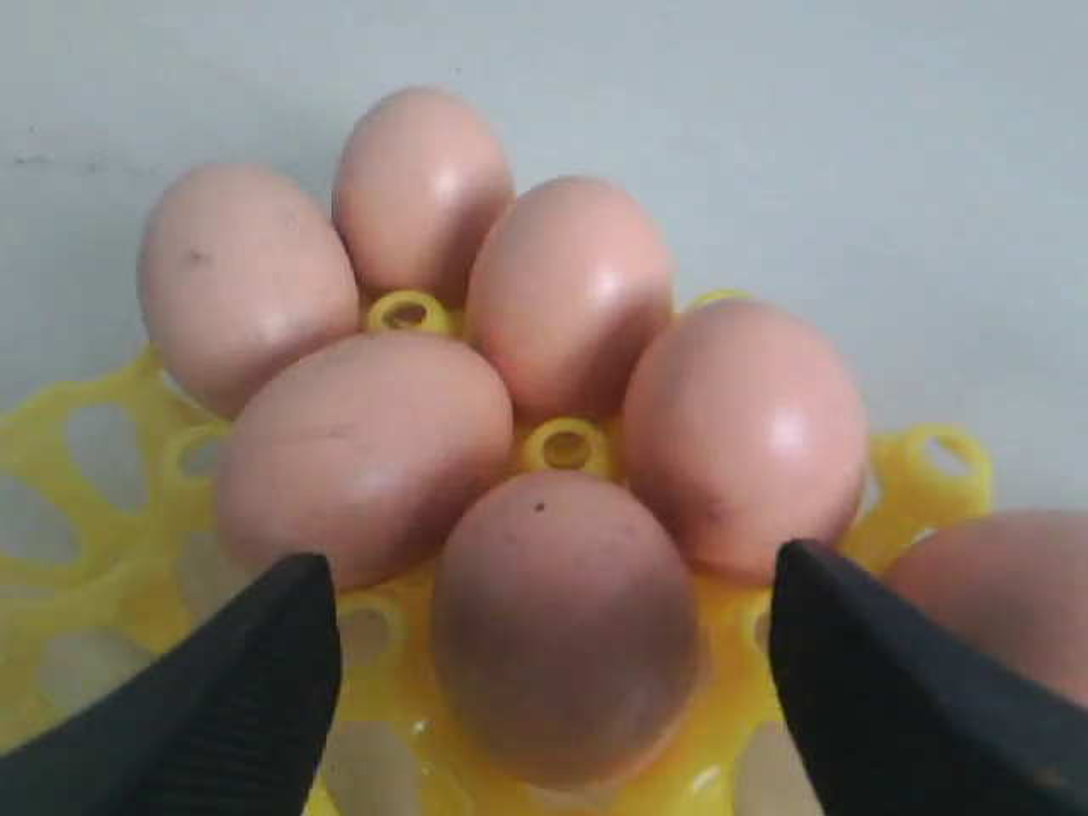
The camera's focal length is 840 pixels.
Measured side to side, is the brown egg larger than 0.7 in? Return a boolean. true
How far into the scene is the brown egg, counting from the camera, in inches? 4.5 in
